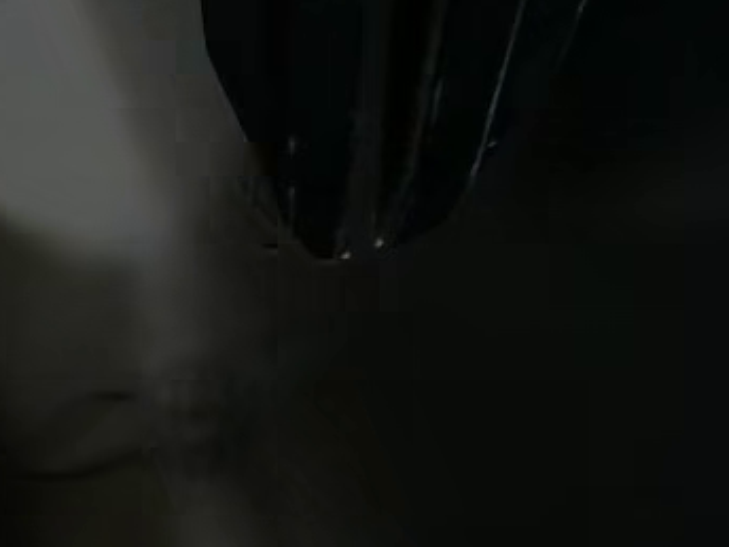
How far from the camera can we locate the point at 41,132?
34.67 inches

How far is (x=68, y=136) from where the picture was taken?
2.924 feet

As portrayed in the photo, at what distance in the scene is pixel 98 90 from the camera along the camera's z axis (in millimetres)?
877

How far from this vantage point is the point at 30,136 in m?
0.878

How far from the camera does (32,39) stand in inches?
32.88
